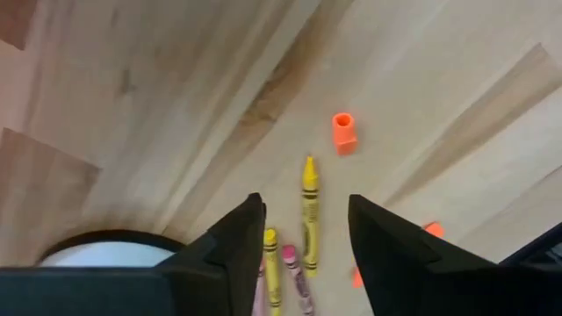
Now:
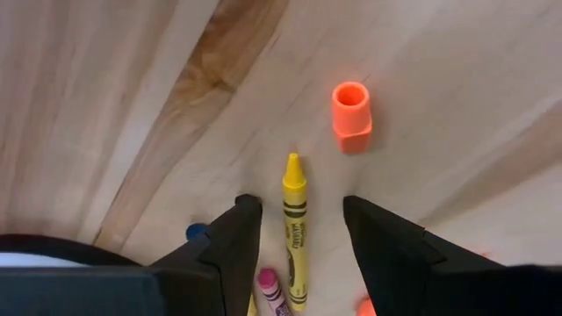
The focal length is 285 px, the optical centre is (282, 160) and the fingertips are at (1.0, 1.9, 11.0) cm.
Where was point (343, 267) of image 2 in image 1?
[344, 237]
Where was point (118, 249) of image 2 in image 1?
[180, 237]
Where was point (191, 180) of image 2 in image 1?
[241, 178]
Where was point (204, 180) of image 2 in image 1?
[250, 177]
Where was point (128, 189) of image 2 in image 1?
[197, 190]
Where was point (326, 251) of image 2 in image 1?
[333, 223]
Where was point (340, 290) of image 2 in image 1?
[343, 258]
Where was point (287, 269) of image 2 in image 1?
[303, 241]
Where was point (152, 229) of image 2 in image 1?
[208, 220]
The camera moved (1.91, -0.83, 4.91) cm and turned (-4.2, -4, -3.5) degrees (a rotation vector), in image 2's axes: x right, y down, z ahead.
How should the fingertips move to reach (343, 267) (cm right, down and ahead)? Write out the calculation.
In image 1: (344, 237)
Lens distortion: small
With the camera's turn undone = (344, 237) rotated by (4.2, 4, 3.5) degrees = (360, 220)
Disparity in y = 220 - 267 = -47 px
Pixels from centre = 220 - 160 = 60 px
Depth = (focal length * move down - pixels from centre * move ahead) / disparity = (285 * (-0.83) - 60 * 4.91) / (-47) = (-236.55 - 294.6) / (-47) = -531.15 / (-47) = 11.3 cm
Right of the camera = (x - centre x) * depth / focal length = (343 - 282) * 11.3 / 285 = 2.4 cm
Down from the camera = (y - centre y) * depth / focal length = (267 - 160) * 11.3 / 285 = 4.2 cm
From the fingertips = (right, down, depth) - fingertips = (2.4, 4.2, 11.3) - (1.0, 1.9, 11.0) = (1.4, 2.3, 0.3) cm
Would the fingertips close on that exact spot? no
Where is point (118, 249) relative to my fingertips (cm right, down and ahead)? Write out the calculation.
In image 1: (180, 237)
Lens distortion: small
With the camera's turn undone = (180, 237) rotated by (4.2, 4, 3.5) degrees = (200, 208)
Disparity in x = 200 - 118 = 82 px
Pixels from centre = 200 - 282 = -82 px
Depth = (focal length * move right - pixels from centre * move ahead) / disparity = (285 * 1.91 - (-82) * 4.91) / 82 = (544.35 - (-402.62)) / 82 = 946.97 / 82 = 11.5 cm
Right of the camera = (x - centre x) * depth / focal length = (118 - 282) * 11.5 / 285 = -6.6 cm
Down from the camera = (y - centre y) * depth / focal length = (249 - 160) * 11.5 / 285 = 3.6 cm
From the fingertips = (right, down, depth) - fingertips = (-6.6, 3.6, 11.5) - (1.0, 1.9, 11.0) = (-7.6, 1.7, 0.5) cm
Would the fingertips close on that exact spot? no
